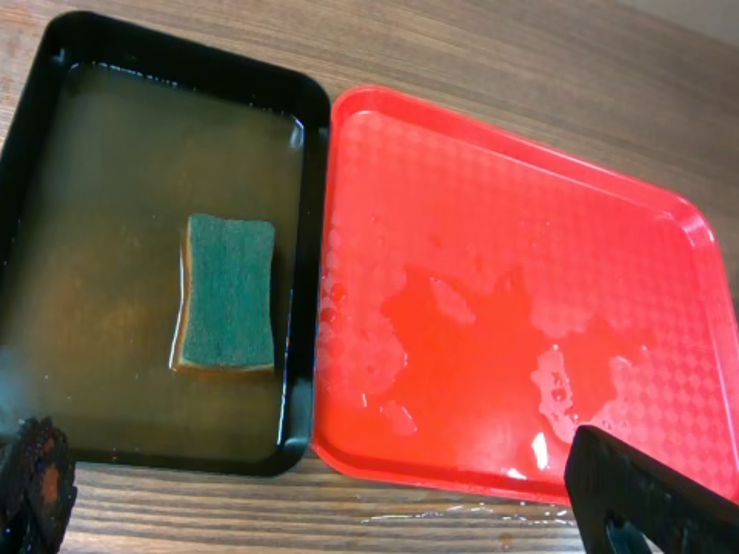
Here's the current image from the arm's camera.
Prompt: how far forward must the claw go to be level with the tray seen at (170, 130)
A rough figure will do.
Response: 28 cm

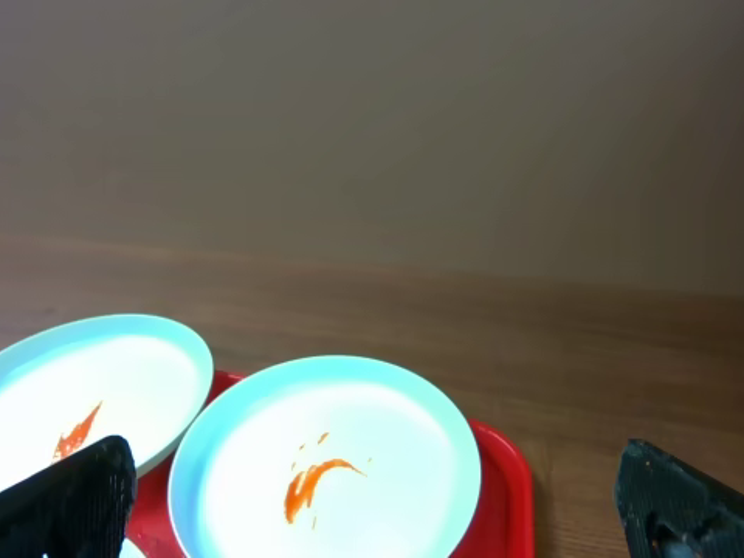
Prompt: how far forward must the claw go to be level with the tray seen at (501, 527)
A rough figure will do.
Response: 13 cm

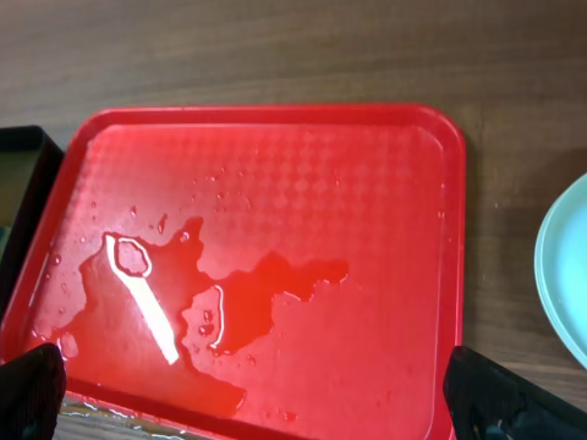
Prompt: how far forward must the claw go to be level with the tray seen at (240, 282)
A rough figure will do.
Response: 22 cm

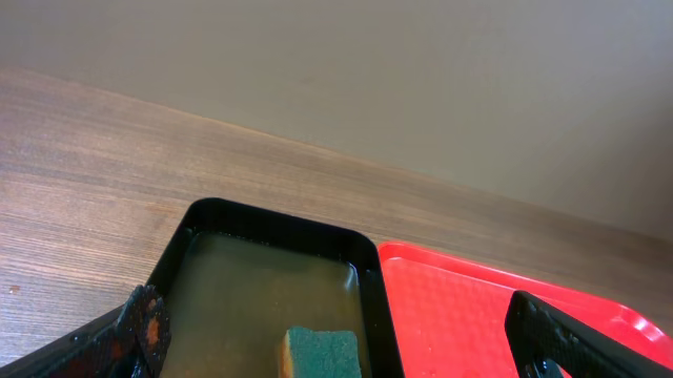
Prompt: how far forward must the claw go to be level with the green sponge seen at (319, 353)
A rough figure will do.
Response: 9 cm

